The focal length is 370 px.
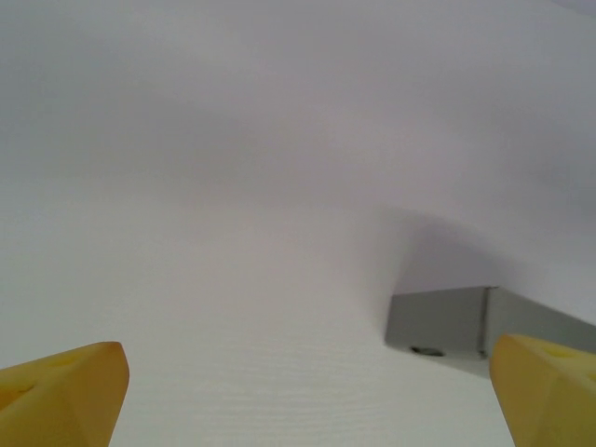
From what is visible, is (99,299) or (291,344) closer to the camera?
(99,299)

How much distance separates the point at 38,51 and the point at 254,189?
18.6 cm

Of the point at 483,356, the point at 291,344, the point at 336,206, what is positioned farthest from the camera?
the point at 336,206

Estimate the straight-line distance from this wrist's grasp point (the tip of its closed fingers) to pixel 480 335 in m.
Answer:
0.161

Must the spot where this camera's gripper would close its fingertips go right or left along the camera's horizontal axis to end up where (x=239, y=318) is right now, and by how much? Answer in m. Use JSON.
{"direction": "left", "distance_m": 0.042}

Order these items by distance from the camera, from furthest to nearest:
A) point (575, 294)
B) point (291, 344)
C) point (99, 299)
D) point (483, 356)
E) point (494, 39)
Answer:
point (494, 39) → point (575, 294) → point (291, 344) → point (99, 299) → point (483, 356)

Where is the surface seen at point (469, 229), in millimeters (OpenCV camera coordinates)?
(168, 6, 350)

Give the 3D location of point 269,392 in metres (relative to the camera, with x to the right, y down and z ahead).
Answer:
(-0.018, 0.120, 0.258)

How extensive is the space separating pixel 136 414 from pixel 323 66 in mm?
318

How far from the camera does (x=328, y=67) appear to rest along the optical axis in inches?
13.54

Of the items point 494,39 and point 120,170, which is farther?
point 494,39

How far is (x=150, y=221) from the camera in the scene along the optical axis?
0.855ft

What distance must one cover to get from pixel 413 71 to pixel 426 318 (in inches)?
10.14

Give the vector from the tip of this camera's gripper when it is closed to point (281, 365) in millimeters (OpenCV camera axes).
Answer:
(-12, 69, 172)

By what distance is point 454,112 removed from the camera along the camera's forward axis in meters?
0.382

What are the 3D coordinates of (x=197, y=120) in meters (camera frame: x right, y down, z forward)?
(-0.078, -0.082, 0.290)

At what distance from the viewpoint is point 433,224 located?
0.338 m

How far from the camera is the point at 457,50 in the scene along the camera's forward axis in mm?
407

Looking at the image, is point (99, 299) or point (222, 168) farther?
point (222, 168)

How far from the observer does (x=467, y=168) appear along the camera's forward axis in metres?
0.368

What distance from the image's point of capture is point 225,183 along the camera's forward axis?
285mm

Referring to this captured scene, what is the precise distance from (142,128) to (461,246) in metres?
0.295

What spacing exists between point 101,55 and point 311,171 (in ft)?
0.612

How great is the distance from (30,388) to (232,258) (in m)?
0.202

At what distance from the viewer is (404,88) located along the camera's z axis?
14.50 inches

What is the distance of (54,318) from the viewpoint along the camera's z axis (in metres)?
0.228

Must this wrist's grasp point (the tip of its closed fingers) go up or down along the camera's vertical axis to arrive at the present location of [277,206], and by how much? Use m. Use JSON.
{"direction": "up", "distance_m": 0.048}
